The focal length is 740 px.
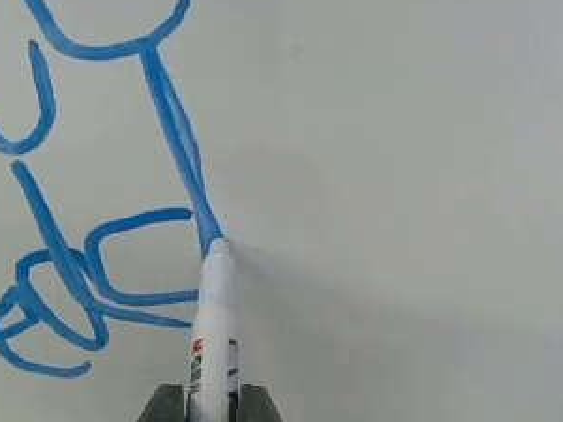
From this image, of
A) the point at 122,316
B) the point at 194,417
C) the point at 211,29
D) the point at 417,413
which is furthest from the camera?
the point at 417,413

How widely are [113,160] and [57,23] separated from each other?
0.032 m

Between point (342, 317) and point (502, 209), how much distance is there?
4.9 centimetres

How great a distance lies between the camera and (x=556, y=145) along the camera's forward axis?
0.183 meters

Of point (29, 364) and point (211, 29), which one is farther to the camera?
point (29, 364)

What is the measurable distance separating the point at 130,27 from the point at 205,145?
0.101 feet

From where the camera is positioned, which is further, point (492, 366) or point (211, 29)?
point (492, 366)

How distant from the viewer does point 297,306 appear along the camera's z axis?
0.195 m

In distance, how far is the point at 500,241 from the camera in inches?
7.59

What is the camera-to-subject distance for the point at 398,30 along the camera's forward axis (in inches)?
6.60

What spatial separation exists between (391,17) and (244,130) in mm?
40

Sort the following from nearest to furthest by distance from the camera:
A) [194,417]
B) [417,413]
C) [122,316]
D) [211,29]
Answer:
[194,417], [211,29], [122,316], [417,413]

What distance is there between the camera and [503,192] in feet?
0.613

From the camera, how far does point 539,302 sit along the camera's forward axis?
0.202 metres

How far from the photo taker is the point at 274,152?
0.581 ft

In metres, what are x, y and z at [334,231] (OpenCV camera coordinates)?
(0.013, 0.006, 0.187)

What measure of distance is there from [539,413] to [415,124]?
10.3cm

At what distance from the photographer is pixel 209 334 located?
15.0cm

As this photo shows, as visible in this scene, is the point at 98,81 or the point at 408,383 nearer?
the point at 98,81

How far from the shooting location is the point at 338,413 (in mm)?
212

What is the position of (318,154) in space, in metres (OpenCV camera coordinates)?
(0.008, -0.013, 0.178)

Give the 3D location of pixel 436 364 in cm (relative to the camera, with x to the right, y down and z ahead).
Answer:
(4.4, 4.4, 20.8)

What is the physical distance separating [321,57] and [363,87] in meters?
0.012
